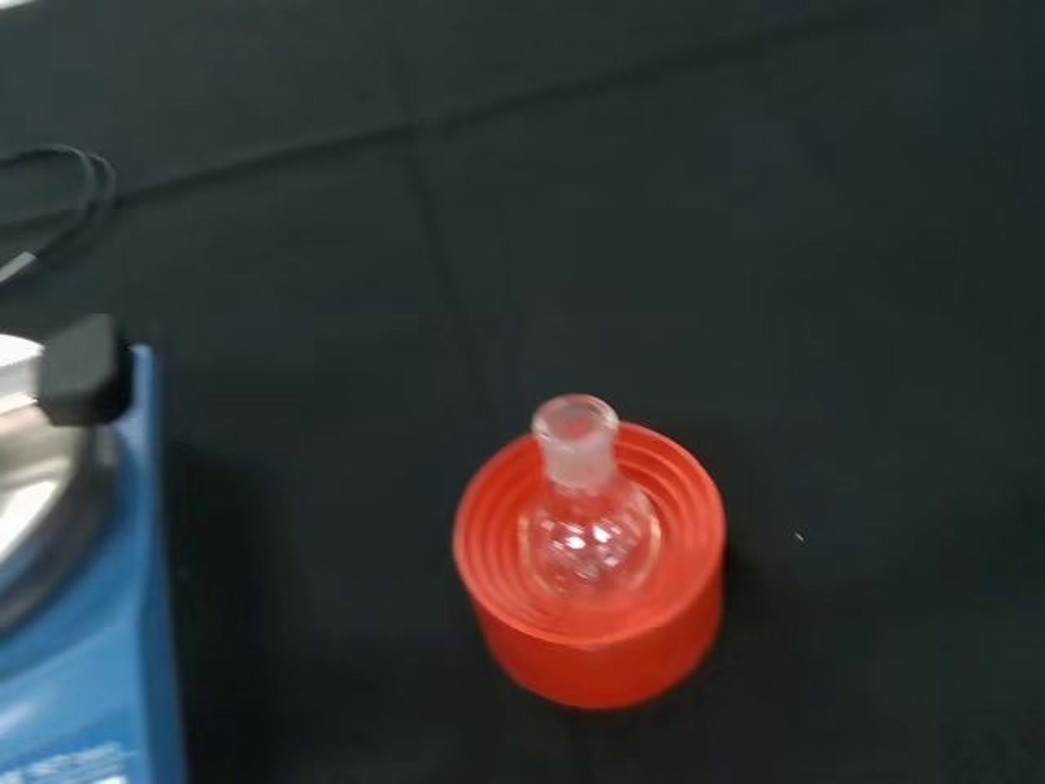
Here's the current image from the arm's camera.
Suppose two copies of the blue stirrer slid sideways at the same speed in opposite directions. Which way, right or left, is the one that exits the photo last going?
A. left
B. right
B
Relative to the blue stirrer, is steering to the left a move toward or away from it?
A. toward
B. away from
A
